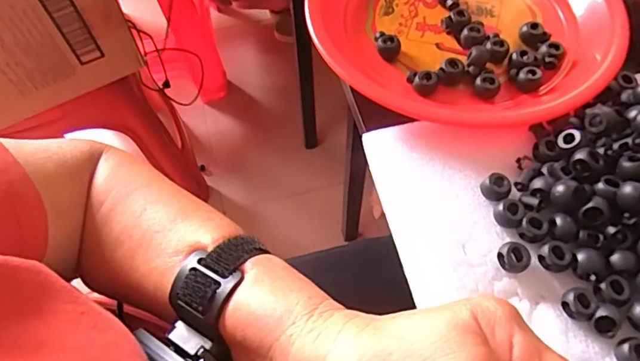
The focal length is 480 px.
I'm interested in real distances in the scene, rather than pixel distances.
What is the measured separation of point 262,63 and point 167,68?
0.352 metres

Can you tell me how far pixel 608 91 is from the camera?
12.63 inches

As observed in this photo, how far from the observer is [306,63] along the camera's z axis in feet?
3.667

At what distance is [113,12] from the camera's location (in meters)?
0.680

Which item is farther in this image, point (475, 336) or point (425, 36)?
point (425, 36)

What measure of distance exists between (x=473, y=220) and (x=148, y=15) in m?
1.412

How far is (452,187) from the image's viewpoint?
0.304 metres

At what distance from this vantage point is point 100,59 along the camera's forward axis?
70.5 cm

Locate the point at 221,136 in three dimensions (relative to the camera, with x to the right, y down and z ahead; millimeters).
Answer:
(-262, -117, 1275)

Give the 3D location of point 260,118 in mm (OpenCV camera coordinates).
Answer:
(-162, -168, 1289)

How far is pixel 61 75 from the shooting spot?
0.692 metres

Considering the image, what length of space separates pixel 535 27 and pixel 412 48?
0.302 ft

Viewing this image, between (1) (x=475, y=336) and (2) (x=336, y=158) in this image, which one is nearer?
(1) (x=475, y=336)

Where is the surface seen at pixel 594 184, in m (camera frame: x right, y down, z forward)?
(0.161, 0.003, 0.281)

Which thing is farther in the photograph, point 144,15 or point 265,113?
point 144,15

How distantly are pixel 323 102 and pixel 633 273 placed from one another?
95.4 cm

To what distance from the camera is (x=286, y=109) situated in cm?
126.9

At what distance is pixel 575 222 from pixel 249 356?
19.6cm

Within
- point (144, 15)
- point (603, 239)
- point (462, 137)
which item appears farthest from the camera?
point (144, 15)

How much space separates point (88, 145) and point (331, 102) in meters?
0.903

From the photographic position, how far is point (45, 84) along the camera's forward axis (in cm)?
69.1

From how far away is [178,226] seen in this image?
278 mm

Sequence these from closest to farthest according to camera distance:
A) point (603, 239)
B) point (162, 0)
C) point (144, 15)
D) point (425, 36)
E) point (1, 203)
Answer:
point (1, 203)
point (603, 239)
point (425, 36)
point (162, 0)
point (144, 15)
